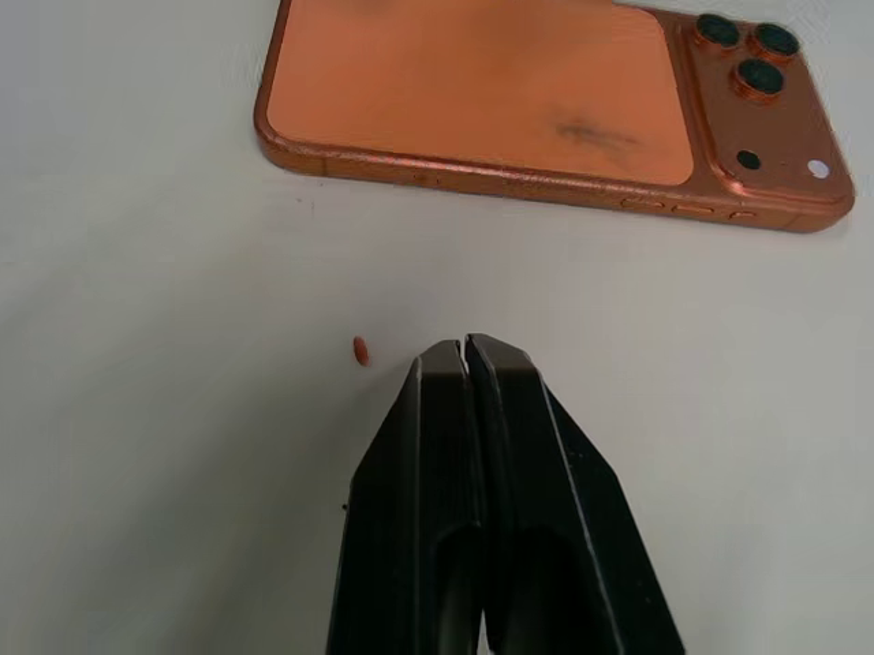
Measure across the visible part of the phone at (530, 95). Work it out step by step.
Actual size ≈ 15.3 cm
Edges: (266, 64), (830, 131)
Size in pixels = √((830 − 266)² + (131 − 64)²) = 568 px
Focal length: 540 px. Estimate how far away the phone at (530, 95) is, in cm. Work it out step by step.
Distance from the camera = focal length × actual size ÷ size in pixels = 540 × 15.3 ÷ 568 = 14.5 cm
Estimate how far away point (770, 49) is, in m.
0.156
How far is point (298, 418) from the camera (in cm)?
10.4
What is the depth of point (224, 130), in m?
0.129
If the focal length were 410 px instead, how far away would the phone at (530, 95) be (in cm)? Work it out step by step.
Distance from the camera = focal length × actual size ÷ size in pixels = 410 × 15.3 ÷ 568 = 11.0 cm
